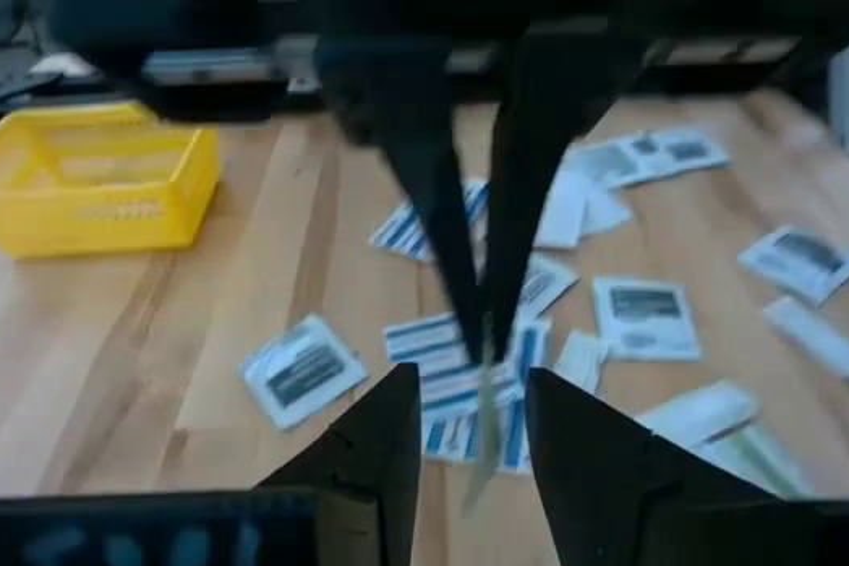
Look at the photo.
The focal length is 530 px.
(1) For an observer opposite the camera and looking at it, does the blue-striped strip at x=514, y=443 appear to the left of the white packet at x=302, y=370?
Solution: yes
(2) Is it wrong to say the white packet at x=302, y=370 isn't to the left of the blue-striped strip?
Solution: yes
